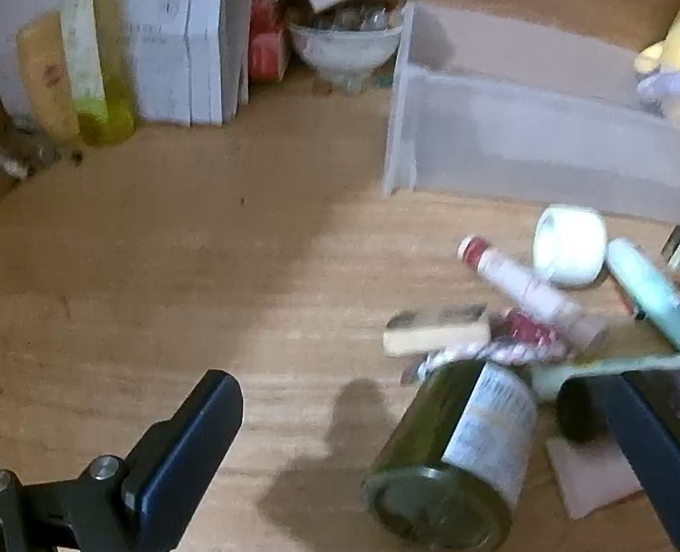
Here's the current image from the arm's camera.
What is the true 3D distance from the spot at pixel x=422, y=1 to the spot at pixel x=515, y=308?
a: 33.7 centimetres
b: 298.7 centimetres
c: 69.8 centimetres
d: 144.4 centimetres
a
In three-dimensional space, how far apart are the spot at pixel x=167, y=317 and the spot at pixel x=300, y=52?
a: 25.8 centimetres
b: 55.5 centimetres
a
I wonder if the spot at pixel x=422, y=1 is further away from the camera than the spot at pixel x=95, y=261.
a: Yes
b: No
a
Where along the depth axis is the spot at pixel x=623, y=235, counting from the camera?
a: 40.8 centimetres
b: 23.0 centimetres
b
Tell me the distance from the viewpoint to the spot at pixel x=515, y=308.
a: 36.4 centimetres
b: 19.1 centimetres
b
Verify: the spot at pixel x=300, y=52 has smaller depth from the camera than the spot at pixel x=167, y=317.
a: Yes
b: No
b
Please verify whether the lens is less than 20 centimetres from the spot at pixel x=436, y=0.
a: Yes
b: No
b
